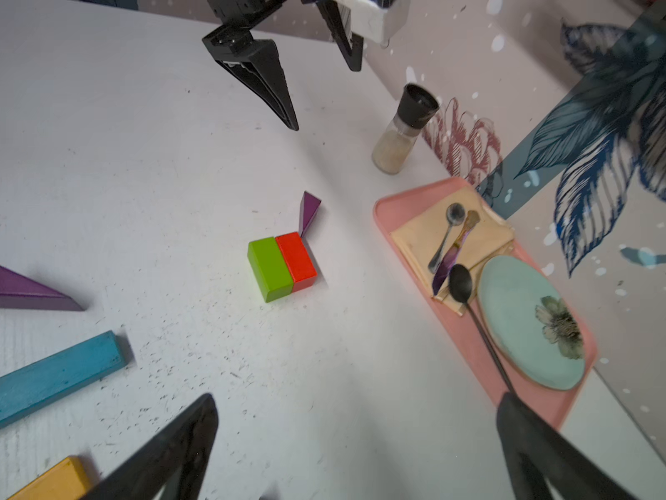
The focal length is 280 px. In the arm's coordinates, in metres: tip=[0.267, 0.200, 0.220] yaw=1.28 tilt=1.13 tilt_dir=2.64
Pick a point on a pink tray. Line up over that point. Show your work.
Pink tray: at (400, 207)
Spot straight below the gripper: (266, 440)
Gap right in the image ≈ 0.161 m
Gap up in the image ≈ 0.316 m
Image right, in the arm's axes = (cos(yaw), sin(yaw)) = (cos(1.28), sin(1.28)) = (0.287, 0.958)
Image up, in the arm's axes = (-sin(yaw), cos(yaw)) = (-0.958, 0.287)
Move = gap right × image right + gap up × image up = 0.161 × (0.287, 0.958) + 0.316 × (-0.958, 0.287) = (-0.257, 0.245) m
Goal = tip + move = (0.267, 0.200) + (-0.257, 0.245) = (0.010, 0.445) m
Distance to move = √((-0.257)² + 0.245²) = 0.355 m
Lined up before moving (within 0.02 m)? 0.355 ≥ 0.02, so no
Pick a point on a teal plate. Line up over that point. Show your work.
Teal plate: at (511, 288)
Spot straight below the gripper: (266, 440)
Gap right in the image ≈ 0.355 m
Gap up in the image ≈ 0.206 m
Image right, in the arm's axes = (cos(yaw), sin(yaw)) = (cos(1.28), sin(1.28)) = (0.287, 0.958)
Image up, in the arm's axes = (-sin(yaw), cos(yaw)) = (-0.958, 0.287)
Move = gap right × image right + gap up × image up = 0.355 × (0.287, 0.958) + 0.206 × (-0.958, 0.287) = (-0.095, 0.399) m
Goal = tip + move = (0.267, 0.200) + (-0.095, 0.399) = (0.172, 0.599) m
Distance to move = √((-0.095)² + 0.399²) = 0.410 m
Lined up before moving (within 0.02 m)? 0.410 ≥ 0.02, so no
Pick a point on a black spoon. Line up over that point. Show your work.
Black spoon: at (461, 283)
Spot straight below the gripper: (266, 440)
Gap right in the image ≈ 0.245 m
Gap up in the image ≈ 0.189 m
Image right, in the arm's axes = (cos(yaw), sin(yaw)) = (cos(1.28), sin(1.28)) = (0.287, 0.958)
Image up, in the arm's axes = (-sin(yaw), cos(yaw)) = (-0.958, 0.287)
Move = gap right × image right + gap up × image up = 0.245 × (0.287, 0.958) + 0.189 × (-0.958, 0.287) = (-0.111, 0.289) m
Goal = tip + move = (0.267, 0.200) + (-0.111, 0.289) = (0.156, 0.489) m
Distance to move = √((-0.111)² + 0.289²) = 0.310 m
Lined up before moving (within 0.02 m)? 0.310 ≥ 0.02, so no
